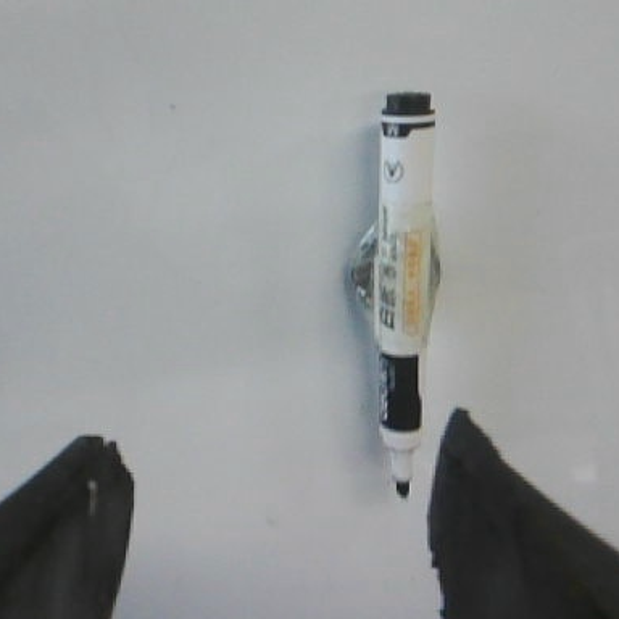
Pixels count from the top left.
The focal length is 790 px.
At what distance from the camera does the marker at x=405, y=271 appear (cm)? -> 23.9
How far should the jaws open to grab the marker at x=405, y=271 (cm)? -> 1.8
